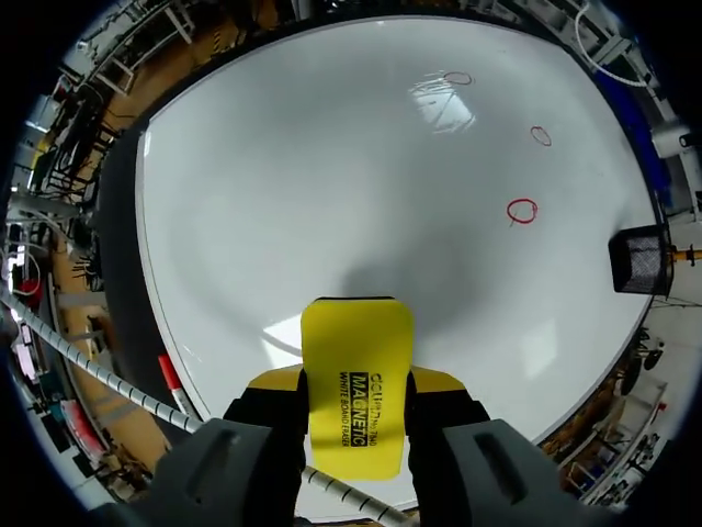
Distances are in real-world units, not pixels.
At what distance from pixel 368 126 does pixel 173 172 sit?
0.653 ft

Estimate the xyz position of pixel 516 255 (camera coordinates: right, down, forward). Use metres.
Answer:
(0.132, -0.011, 0.159)

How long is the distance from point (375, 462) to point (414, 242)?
0.14m

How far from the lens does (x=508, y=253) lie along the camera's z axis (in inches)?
6.28

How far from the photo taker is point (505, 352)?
157 mm

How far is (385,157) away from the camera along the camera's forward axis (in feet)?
0.54

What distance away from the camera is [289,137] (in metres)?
0.17

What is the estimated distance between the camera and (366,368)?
89mm

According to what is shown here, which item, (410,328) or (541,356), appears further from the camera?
(541,356)

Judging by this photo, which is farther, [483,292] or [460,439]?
[483,292]

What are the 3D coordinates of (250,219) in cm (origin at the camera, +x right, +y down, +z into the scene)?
(-8.3, -3.9, 16.4)

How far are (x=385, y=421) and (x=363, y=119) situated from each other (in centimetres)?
20.9

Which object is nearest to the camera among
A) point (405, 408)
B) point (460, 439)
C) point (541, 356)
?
point (460, 439)

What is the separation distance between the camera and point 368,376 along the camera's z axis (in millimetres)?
89

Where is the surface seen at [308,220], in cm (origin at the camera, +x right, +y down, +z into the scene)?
(-3.5, -3.5, 16.3)

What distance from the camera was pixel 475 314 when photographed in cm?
15.9

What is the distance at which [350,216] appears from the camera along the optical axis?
0.534 ft

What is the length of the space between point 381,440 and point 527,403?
182 millimetres

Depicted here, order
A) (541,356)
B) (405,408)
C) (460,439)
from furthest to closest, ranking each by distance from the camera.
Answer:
(541,356), (405,408), (460,439)

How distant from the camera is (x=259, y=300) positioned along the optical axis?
162mm

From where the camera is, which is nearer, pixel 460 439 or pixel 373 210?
pixel 460 439

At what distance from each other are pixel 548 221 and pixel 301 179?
0.740 ft

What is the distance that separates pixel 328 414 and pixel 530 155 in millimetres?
267
